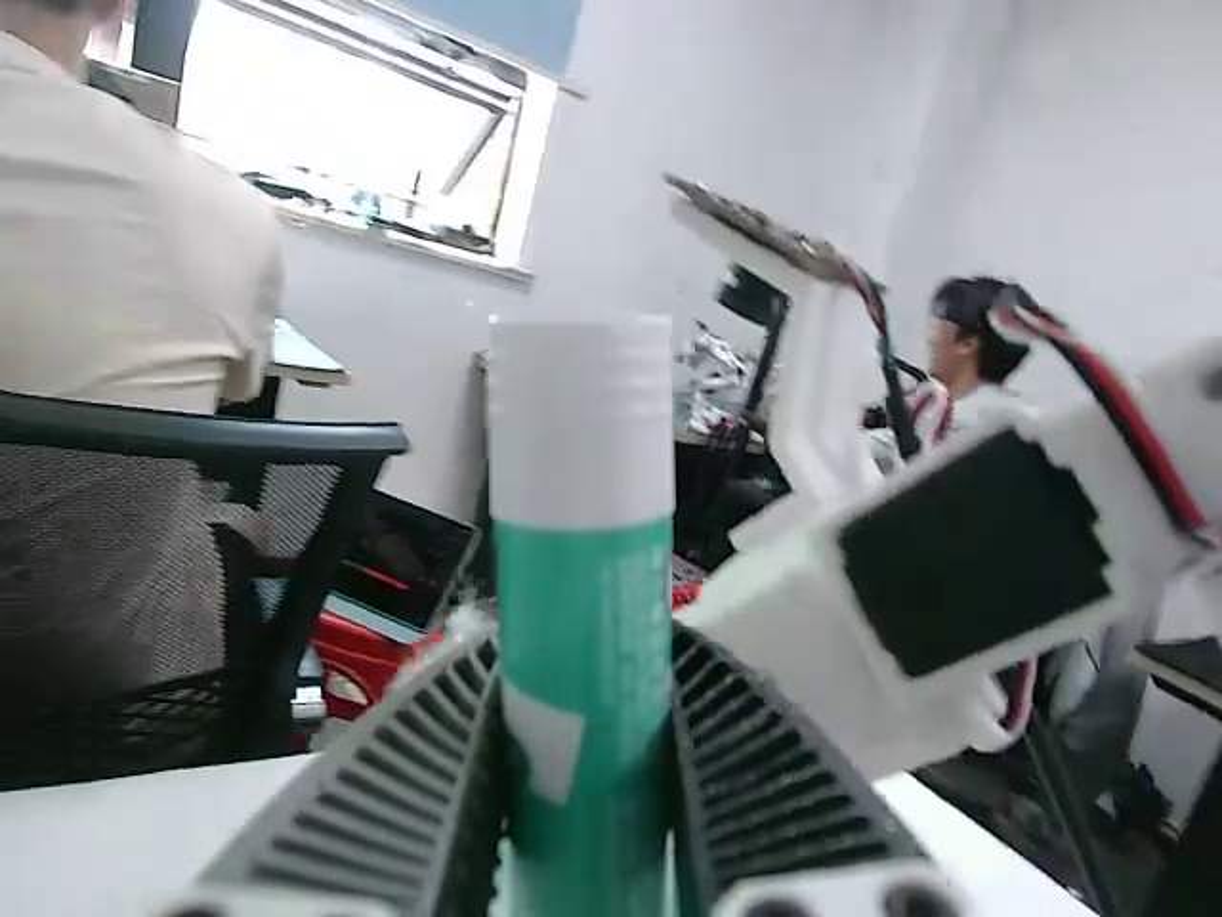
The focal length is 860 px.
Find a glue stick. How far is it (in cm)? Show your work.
Location: (583, 631)
Edges: (499, 615), (669, 615)
Size in pixels = 669 - 499 = 170 px
Real size ≈ 2.1 cm
Distance = focal length * real size / size in pixels = 860 * 2.1 / 170 = 10.6 cm
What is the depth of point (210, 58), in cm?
181.6
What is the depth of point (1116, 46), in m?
2.18
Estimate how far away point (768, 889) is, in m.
0.08
